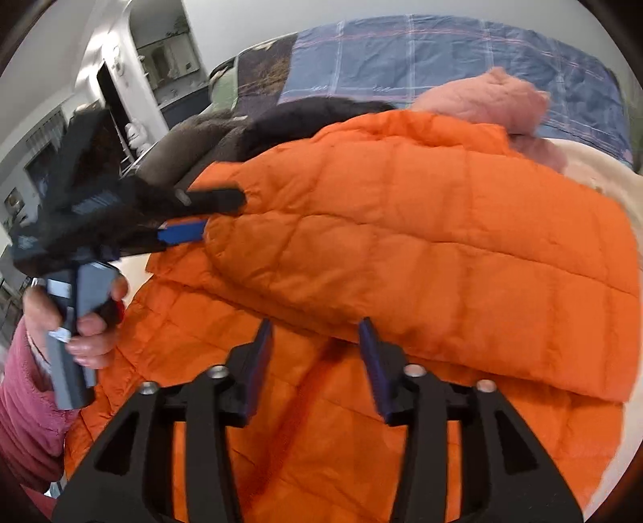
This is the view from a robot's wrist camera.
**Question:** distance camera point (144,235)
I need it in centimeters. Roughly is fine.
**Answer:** 19

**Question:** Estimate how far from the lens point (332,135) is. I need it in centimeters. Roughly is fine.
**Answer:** 24

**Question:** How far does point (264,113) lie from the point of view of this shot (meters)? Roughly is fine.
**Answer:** 0.33

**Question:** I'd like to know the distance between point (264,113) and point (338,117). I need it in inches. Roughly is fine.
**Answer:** 5

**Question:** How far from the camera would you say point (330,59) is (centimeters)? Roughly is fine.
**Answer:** 79

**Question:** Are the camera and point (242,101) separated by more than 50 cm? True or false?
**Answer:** true

